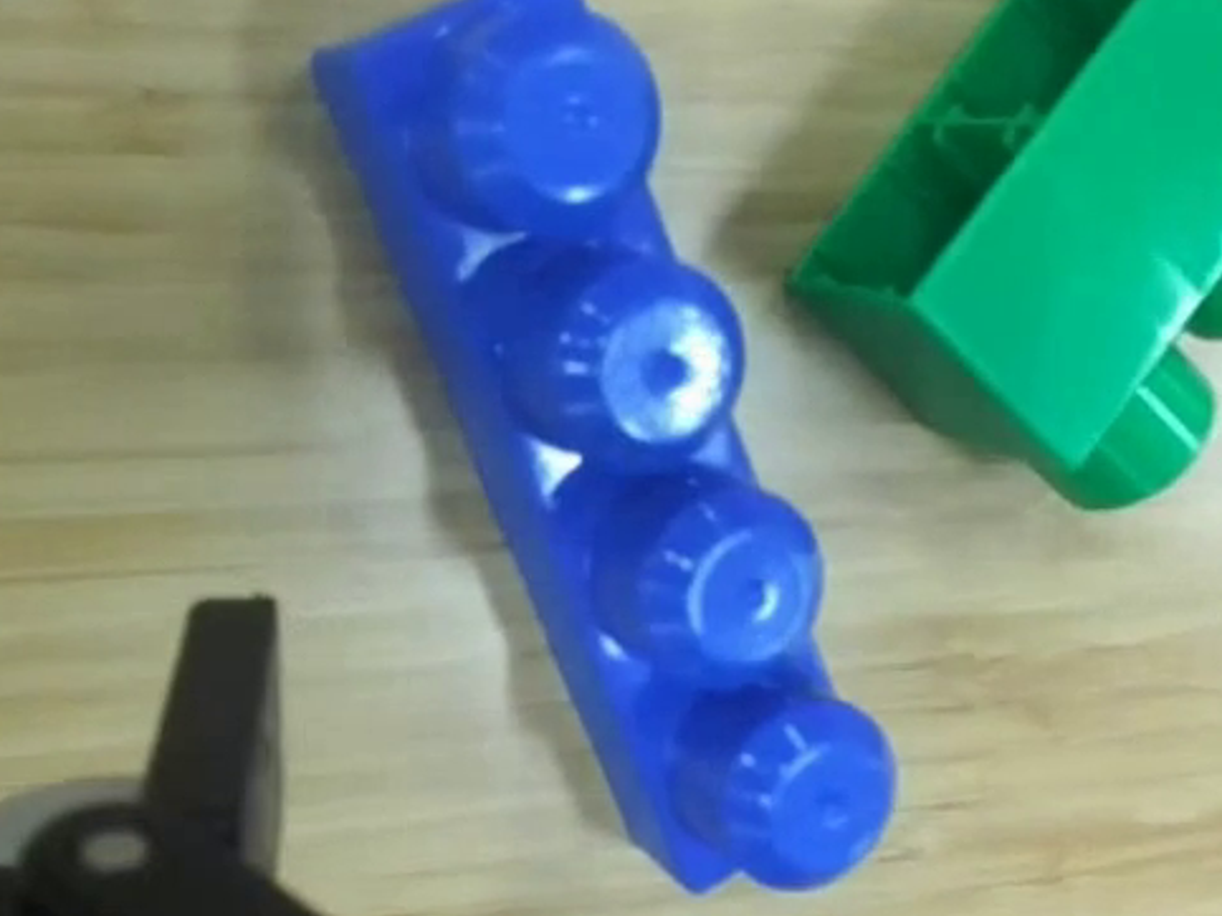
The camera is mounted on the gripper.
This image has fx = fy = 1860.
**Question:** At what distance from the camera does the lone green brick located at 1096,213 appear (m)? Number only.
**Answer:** 0.253

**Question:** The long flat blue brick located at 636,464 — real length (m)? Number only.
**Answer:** 0.125

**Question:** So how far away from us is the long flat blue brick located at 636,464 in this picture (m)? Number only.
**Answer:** 0.228

